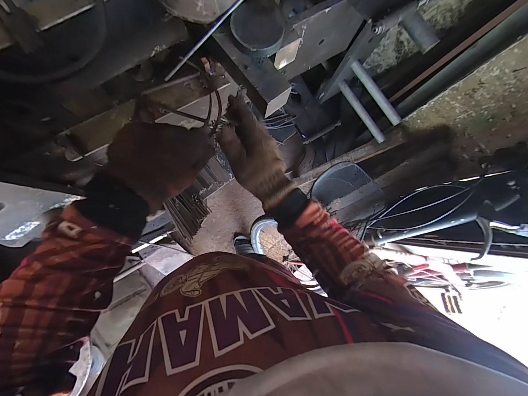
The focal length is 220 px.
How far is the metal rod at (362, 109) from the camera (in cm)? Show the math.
Endpoints: (339, 82), (382, 142)
Real size: about 25.7 cm
Apparent size = sqrt((382 - 339)^2 + (142 - 82)^2) = 74 px
Distance from the camera = focal length * real size / apparent size = 220 * 25.7 / 74 = 76.4 cm
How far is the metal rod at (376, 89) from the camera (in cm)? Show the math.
Endpoints: (352, 62), (398, 123)
Real size: about 23.7 cm
Apparent size = sqrt((398 - 352)^2 + (123 - 62)^2) = 76 px
Distance from the camera = focal length * real size / apparent size = 220 * 23.7 / 76 = 68.6 cm
